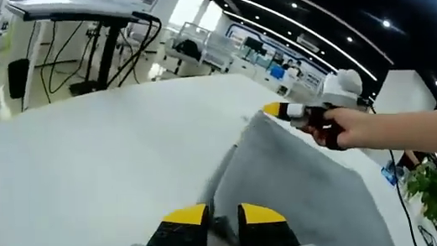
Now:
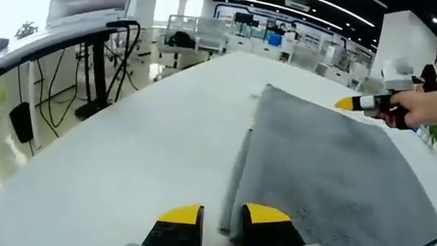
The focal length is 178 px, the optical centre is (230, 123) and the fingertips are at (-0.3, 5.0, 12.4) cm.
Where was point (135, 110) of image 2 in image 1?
[134, 100]
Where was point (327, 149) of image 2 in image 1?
[302, 177]
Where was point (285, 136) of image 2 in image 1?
[265, 158]
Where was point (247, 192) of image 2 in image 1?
[222, 205]
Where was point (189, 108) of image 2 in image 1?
[184, 113]
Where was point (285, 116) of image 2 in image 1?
[269, 140]
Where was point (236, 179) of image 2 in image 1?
[210, 191]
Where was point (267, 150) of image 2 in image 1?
[246, 168]
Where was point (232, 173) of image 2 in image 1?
[208, 185]
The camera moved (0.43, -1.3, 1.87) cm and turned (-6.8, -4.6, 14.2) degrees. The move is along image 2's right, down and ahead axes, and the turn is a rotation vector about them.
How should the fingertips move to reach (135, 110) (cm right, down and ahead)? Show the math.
Same point in image 1: (134, 100)
Lens distortion: too large to triangulate
Depth by eye: about 22.9 cm
Right of the camera: about -13.6 cm
Down from the camera: about -1.9 cm
From the fingertips = (right, down, depth) - fingertips = (-13.6, -1.9, 22.9) - (-0.3, 5.0, 12.4) = (-13.3, -6.9, 10.5) cm
If I closed now, would that point be between the fingertips? no
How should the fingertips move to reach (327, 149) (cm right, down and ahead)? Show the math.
Same point in image 1: (302, 177)
Lens distortion: too large to triangulate
Depth by eye: about 24.0 cm
Right of the camera: about 14.8 cm
Down from the camera: about 3.8 cm
From the fingertips = (right, down, depth) - fingertips = (14.8, 3.8, 24.0) - (-0.3, 5.0, 12.4) = (15.1, -1.2, 11.6) cm
If I closed now, would that point be between the fingertips? no
